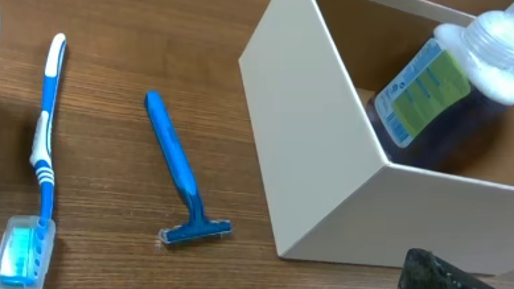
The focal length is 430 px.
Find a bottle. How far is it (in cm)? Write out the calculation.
Pixel: (455, 86)
Endpoints: (446, 24), (512, 105)
Size in pixels = √((512 - 446)² + (105 - 24)²) = 104 px
Actual size ≈ 7.5 cm
Depth = focal length · actual size / size in pixels = 430 · 7.5 / 104 = 31.0 cm
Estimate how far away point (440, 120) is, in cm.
32.0
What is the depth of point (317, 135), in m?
0.244
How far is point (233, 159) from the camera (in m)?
0.305
